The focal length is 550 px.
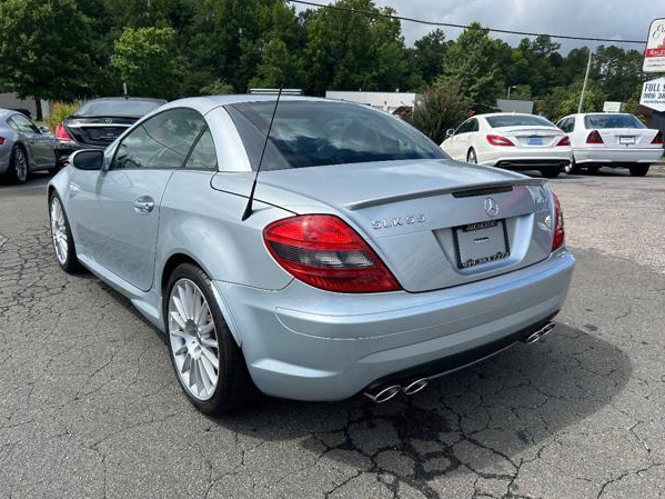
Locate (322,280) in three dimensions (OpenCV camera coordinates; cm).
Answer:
(-4, 12, 211)

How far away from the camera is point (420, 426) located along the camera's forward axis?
262cm

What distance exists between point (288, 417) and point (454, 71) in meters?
70.7

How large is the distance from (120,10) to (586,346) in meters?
84.1

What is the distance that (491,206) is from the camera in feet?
8.01

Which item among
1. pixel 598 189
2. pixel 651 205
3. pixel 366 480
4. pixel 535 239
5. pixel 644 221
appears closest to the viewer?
pixel 366 480

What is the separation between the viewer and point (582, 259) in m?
5.49

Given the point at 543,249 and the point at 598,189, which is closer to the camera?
the point at 543,249

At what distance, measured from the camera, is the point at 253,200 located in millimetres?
2317

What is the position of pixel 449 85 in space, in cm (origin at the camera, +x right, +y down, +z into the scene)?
(427, -602, 2019)

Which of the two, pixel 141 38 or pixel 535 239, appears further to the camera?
pixel 141 38

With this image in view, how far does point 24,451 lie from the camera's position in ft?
7.87

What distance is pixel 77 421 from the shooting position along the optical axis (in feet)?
8.63

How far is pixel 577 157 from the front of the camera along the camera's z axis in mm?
12787

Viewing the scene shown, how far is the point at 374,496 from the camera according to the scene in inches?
84.1

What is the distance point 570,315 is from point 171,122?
306 cm

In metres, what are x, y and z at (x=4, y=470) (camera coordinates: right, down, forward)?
(-1.36, 0.92, 2.28)

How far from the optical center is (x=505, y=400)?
9.31ft

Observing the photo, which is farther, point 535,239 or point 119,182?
point 119,182

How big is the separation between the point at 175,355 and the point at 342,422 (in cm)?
93

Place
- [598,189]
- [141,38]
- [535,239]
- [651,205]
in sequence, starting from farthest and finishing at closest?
[141,38], [598,189], [651,205], [535,239]

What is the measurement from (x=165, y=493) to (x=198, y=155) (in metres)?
1.66

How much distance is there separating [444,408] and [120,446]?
1.55m
